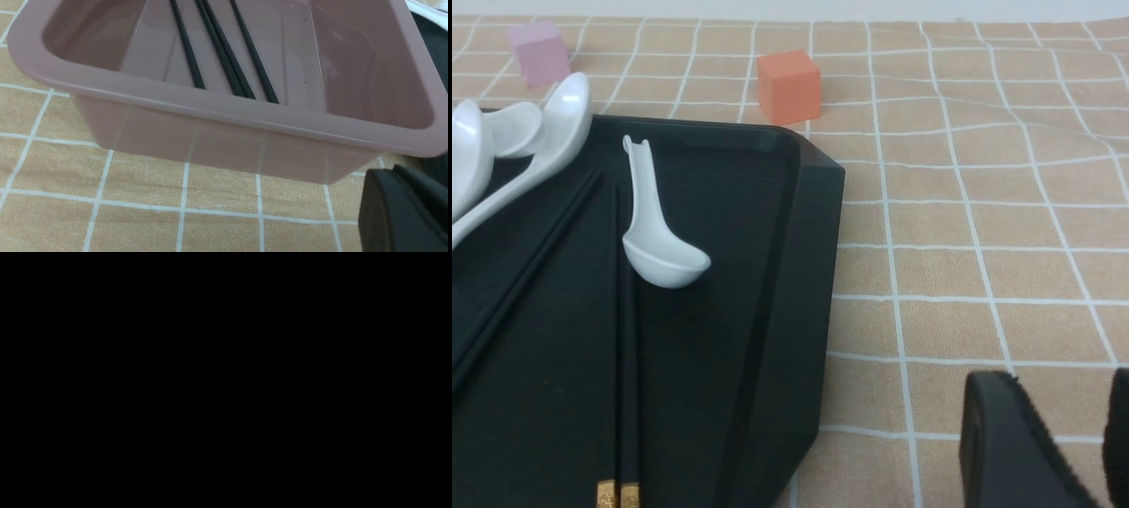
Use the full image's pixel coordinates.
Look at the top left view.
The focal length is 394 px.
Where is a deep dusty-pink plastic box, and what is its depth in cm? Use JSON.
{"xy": [237, 120], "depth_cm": 18.3}
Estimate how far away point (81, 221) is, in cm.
22.1
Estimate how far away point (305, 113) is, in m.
0.193
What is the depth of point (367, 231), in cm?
10.8
